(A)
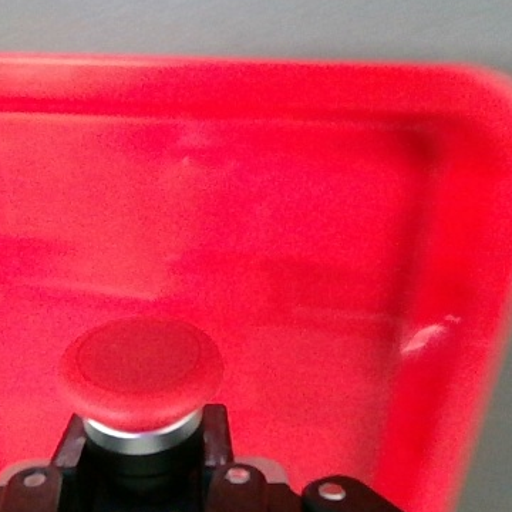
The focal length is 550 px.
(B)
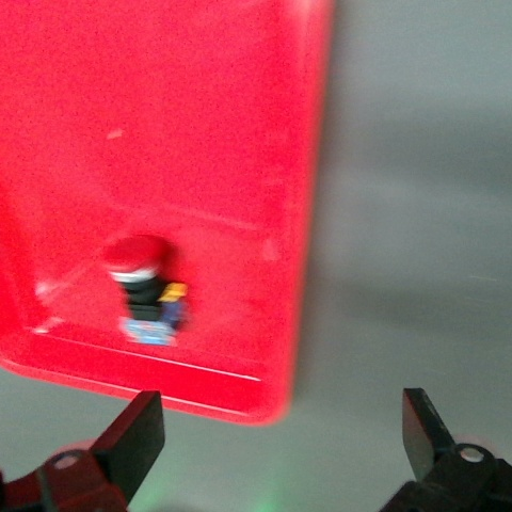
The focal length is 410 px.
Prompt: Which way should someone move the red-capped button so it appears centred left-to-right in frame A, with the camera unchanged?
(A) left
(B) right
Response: B

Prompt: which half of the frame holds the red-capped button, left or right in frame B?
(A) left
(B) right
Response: A

